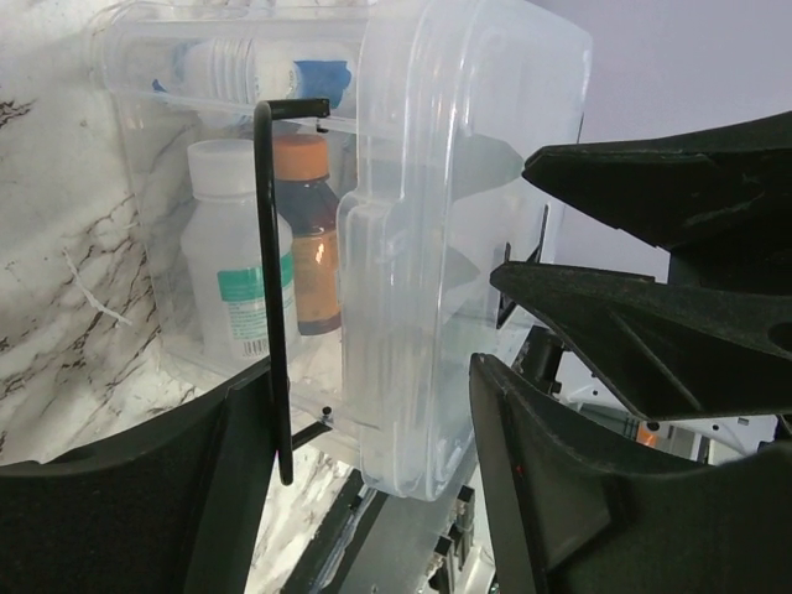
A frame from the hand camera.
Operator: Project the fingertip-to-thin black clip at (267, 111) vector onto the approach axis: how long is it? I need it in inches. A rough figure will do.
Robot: 1 in
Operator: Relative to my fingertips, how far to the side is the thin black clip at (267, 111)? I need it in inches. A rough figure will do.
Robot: Left by 1 in
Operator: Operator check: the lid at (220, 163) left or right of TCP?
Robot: Left
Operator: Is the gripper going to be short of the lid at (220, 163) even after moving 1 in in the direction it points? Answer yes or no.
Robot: Yes
